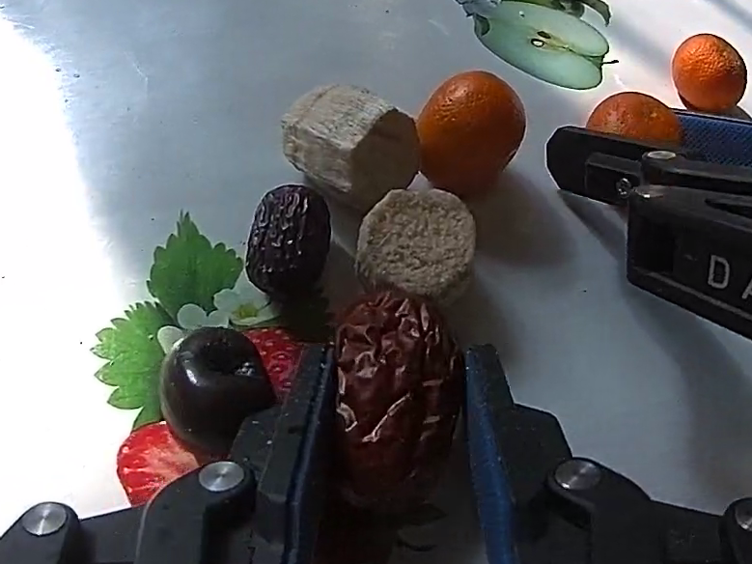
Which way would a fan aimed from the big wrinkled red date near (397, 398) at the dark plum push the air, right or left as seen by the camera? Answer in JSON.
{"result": "left"}

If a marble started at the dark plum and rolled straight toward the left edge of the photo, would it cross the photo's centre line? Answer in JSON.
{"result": "no"}

